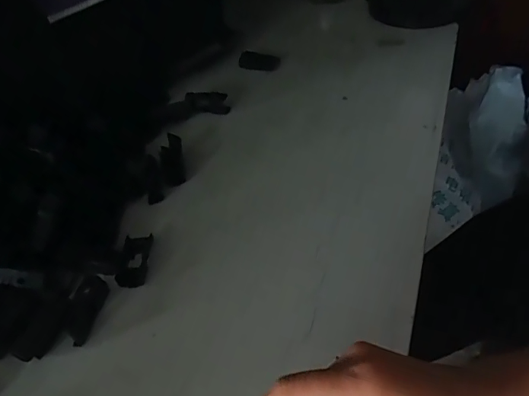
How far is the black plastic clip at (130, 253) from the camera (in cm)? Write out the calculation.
Endpoints: (139, 237), (128, 287)
Physical size ≈ 4.6 cm
Size in the image = sqrt((139 - 128)^2 + (287 - 237)^2) = 51 px
Focal length ≈ 450 px
Distance from the camera = focal length * physical size / size in the image = 450 * 4.6 / 51 = 40.6 cm
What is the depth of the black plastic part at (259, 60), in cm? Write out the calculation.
Endpoints: (239, 58), (279, 65)
Physical size ≈ 5.6 cm
Size in the image = sqrt((279 - 239)^2 + (65 - 58)^2) = 41 px
Distance from the camera = focal length * physical size / size in the image = 450 * 5.6 / 41 = 61.5 cm
